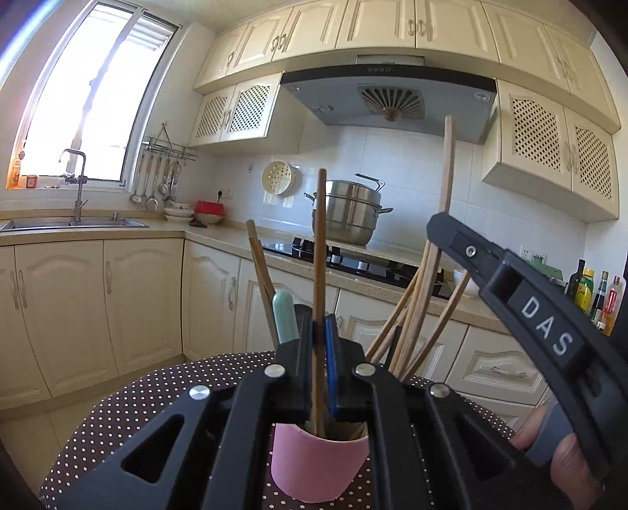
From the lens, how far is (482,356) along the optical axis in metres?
0.54

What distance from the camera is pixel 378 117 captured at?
1050 mm

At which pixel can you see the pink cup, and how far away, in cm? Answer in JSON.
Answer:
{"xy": [320, 467], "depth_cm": 11.9}

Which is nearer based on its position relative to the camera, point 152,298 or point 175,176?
point 152,298

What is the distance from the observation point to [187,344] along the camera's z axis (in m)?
1.14

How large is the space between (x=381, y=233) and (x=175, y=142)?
147.8cm

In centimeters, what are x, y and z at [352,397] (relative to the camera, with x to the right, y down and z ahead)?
(1.2, 4.5, 7.0)

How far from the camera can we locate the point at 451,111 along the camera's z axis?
744 millimetres

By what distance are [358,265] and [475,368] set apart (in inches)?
20.58

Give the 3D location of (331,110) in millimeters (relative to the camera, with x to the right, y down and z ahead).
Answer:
(83, -800, 1090)

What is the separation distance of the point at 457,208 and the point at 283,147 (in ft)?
3.30

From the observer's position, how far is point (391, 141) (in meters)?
1.13

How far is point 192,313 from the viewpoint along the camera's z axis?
1.07 m

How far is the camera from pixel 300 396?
0.07 m

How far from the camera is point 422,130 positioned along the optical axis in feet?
3.39

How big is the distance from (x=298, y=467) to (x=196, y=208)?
1727 millimetres

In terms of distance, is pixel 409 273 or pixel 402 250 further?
pixel 402 250

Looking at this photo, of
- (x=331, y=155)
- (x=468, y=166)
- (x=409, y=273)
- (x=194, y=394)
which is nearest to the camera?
(x=194, y=394)
